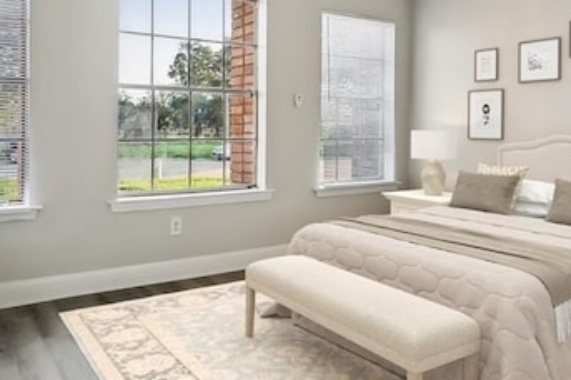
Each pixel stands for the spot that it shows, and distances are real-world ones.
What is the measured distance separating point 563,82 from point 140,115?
3.45 metres

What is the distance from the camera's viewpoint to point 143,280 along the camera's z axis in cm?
393

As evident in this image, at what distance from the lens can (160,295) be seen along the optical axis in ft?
12.2

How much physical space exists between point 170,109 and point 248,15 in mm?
1157

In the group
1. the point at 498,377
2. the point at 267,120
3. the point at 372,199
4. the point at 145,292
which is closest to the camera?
the point at 498,377

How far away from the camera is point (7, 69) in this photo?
3.20m

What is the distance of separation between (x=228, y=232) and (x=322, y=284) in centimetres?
191

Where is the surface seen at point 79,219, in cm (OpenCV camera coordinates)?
(-151, 21, 356)

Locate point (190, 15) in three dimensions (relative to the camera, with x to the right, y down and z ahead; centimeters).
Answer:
(-81, -148, 413)

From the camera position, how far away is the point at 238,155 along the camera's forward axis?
15.1 feet

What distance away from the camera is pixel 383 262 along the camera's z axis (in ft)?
9.27

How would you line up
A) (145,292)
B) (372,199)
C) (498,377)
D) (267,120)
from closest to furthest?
(498,377) → (145,292) → (267,120) → (372,199)

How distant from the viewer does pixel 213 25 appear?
168 inches

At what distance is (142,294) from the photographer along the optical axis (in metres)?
3.74

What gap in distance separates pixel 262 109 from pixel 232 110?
0.27m

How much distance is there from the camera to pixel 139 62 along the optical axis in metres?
3.87

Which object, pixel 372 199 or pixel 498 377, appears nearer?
pixel 498 377

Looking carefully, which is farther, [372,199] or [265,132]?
[372,199]

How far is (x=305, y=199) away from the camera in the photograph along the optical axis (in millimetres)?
4882

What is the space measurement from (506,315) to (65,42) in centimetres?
308

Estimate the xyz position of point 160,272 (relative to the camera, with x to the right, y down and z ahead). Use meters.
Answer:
(-1.01, 0.65, 4.02)

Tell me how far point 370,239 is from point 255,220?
1687mm
